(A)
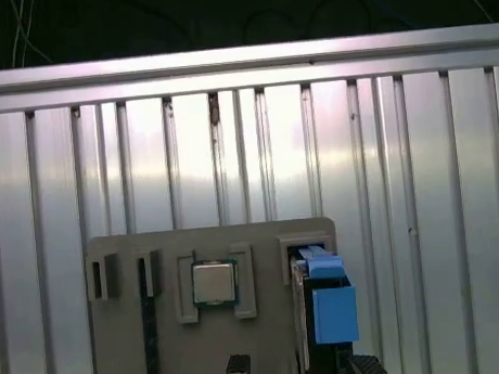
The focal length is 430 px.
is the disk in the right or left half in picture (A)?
right
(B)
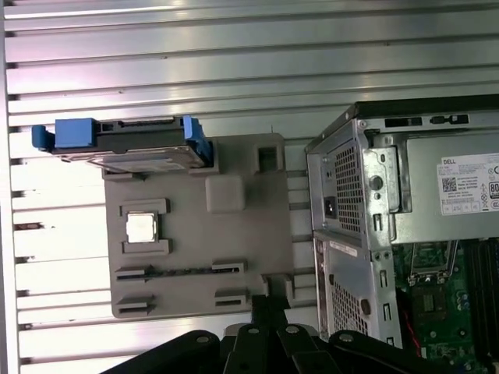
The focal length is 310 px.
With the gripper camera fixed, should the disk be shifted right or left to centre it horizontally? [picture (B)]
right
